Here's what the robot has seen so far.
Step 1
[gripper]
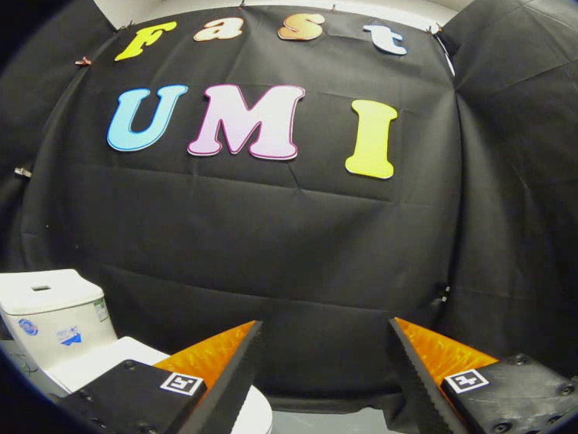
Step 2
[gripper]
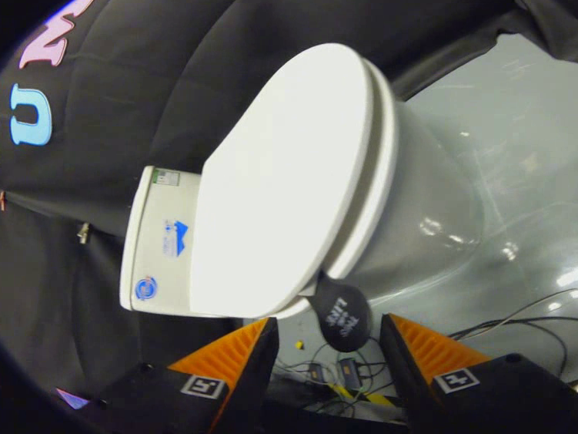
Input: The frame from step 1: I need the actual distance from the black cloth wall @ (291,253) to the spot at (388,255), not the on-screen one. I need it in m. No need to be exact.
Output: 0.29
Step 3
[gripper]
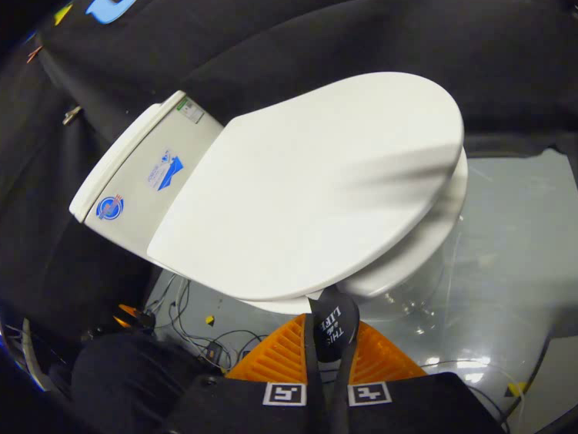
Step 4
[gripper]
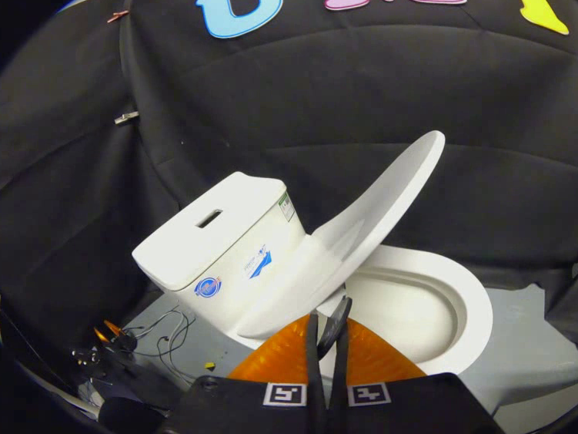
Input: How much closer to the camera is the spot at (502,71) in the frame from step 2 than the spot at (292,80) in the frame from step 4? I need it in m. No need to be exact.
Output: 0.36
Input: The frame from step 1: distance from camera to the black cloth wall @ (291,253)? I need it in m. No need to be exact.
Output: 0.71
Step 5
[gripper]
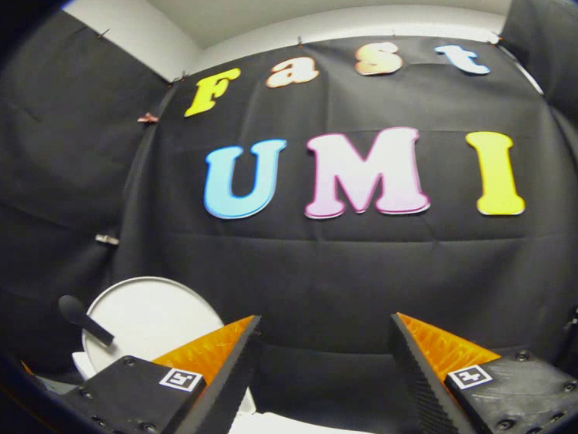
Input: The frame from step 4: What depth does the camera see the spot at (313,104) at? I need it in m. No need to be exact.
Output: 0.63
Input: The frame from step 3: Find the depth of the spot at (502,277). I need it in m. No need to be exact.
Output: 0.29
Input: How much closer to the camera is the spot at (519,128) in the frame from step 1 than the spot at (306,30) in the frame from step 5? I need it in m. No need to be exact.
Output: 0.94
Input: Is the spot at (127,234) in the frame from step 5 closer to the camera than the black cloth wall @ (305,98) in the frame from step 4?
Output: no
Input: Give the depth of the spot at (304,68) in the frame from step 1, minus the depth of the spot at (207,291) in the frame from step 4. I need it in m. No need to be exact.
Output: 0.38
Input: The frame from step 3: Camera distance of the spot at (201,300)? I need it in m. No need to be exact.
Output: 0.71
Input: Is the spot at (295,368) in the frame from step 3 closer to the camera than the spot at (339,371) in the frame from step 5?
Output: yes
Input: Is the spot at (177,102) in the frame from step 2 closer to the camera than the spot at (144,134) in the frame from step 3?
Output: no
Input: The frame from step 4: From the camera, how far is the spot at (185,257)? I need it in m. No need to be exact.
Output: 0.40
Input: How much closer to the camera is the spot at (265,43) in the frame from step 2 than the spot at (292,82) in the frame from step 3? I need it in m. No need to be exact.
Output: 0.14
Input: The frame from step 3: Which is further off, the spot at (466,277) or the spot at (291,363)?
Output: spot at (466,277)
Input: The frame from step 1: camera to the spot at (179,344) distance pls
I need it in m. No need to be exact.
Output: 0.68
